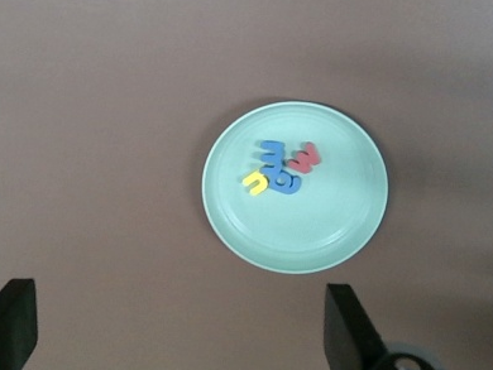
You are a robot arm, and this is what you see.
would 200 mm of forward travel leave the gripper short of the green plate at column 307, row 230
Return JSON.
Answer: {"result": true}
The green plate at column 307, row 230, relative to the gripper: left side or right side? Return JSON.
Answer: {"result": "right"}
